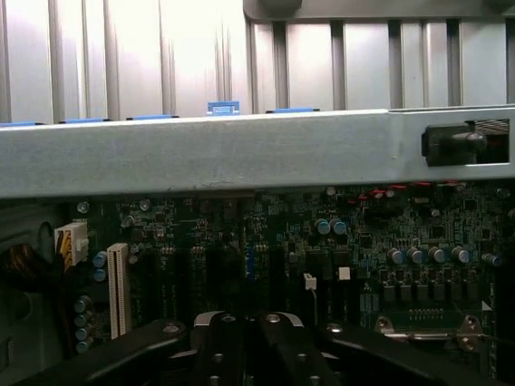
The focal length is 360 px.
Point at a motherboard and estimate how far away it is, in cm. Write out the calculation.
Position in the image: (401, 259)
Opposite edges: (82, 270), (495, 279)
Span in pixels = √((495 − 82)² + (279 − 270)²) = 413 px
True span ≈ 26.8 cm
Distance from the camera = focal length × true span ÷ span in pixels = 360 × 26.8 ÷ 413 = 23.4 cm
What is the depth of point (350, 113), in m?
0.080
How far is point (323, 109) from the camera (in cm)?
24.5
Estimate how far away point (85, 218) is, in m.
0.235
